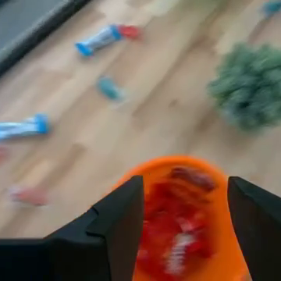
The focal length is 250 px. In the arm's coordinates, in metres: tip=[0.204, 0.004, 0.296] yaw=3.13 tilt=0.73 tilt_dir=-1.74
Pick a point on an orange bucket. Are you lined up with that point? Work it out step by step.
Orange bucket: at (181, 179)
Where the gripper would land if lowered vertically: (143, 225)
Error right in the picture ≈ 0.043 m
Error up in the picture ≈ 0.054 m
Picture right, in the arm's axes = (cos(yaw), sin(yaw)) = (cos(3.13), sin(3.13)) = (-1.000, 0.012)
Picture up, in the arm's axes = (-sin(yaw), cos(yaw)) = (-0.012, -1.000)
Move = error right * picture right + error up * picture up = 0.043 * (-1.000, 0.012) + 0.054 * (-0.012, -1.000) = (-0.044, -0.053) m
New position = tip + move = (0.204, 0.004) + (-0.044, -0.053) = (0.160, -0.049) m
Length of the move = sqrt((-0.044)^2 + (-0.053)^2) = 0.069 m
Lined up (within 0.02 m)? 0.069 >= 0.02, so no
